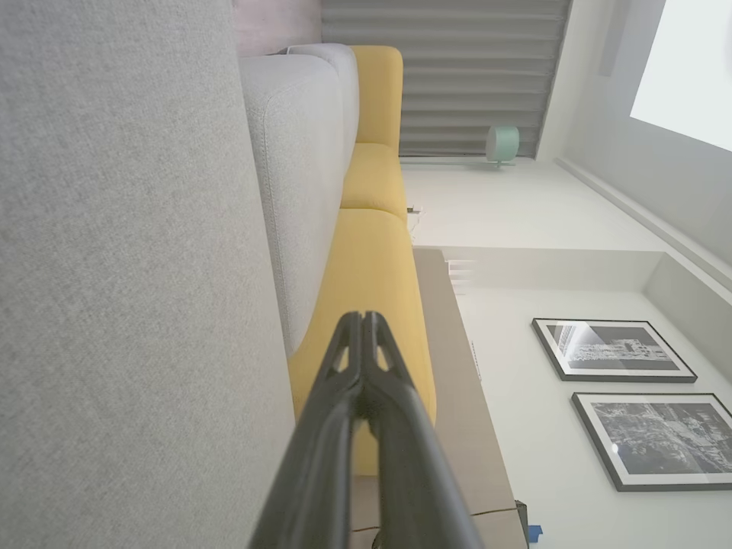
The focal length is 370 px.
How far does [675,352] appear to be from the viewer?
5.840 ft

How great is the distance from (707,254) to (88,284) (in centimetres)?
279.5

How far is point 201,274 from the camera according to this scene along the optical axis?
0.869ft

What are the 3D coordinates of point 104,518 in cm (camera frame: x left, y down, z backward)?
(13.1, 12.2, -17.3)

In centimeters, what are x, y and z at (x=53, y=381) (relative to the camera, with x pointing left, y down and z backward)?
(12.9, 4.4, -14.6)

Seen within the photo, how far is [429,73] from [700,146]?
2.112 metres

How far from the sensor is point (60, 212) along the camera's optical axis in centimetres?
14.9

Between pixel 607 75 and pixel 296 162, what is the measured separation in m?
3.462

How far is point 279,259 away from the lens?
0.684 meters

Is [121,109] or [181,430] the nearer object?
[121,109]

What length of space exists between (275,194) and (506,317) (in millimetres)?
1701

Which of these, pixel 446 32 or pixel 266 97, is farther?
pixel 446 32

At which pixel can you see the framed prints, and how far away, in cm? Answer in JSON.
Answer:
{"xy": [613, 349], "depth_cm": 177.5}

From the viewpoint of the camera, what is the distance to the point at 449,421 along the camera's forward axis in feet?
3.742

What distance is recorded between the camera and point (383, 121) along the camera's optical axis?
2.751 meters

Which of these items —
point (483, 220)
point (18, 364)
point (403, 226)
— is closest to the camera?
point (18, 364)

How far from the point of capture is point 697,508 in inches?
45.48

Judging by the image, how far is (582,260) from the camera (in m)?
2.175
